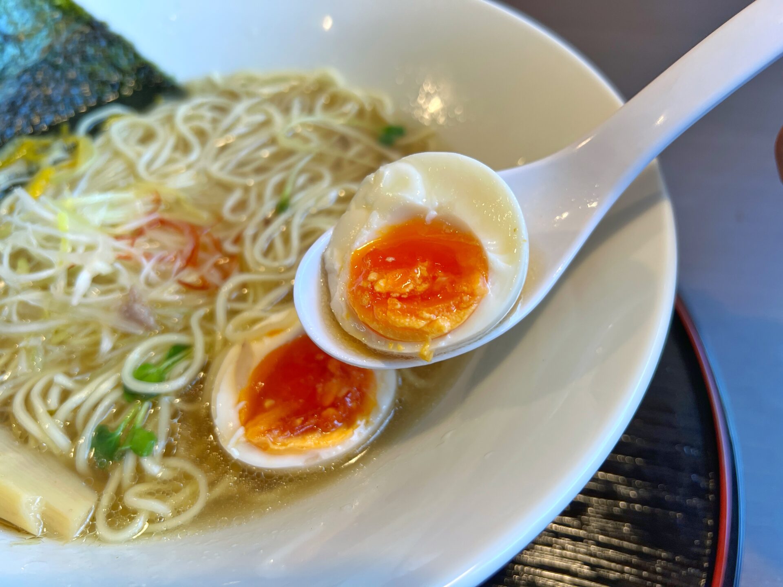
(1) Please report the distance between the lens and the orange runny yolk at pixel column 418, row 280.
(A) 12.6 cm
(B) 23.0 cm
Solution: (A) 12.6 cm
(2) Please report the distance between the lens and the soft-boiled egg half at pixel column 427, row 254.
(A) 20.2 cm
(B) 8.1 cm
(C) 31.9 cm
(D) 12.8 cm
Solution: (D) 12.8 cm
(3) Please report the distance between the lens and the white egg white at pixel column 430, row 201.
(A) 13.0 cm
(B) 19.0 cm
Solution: (A) 13.0 cm
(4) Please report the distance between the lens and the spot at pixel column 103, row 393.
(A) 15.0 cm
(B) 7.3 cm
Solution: (A) 15.0 cm
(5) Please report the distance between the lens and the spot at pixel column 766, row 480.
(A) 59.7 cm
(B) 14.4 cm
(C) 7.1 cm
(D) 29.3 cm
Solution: (B) 14.4 cm
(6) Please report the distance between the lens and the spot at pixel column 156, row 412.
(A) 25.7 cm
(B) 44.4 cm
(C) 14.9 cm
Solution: (C) 14.9 cm
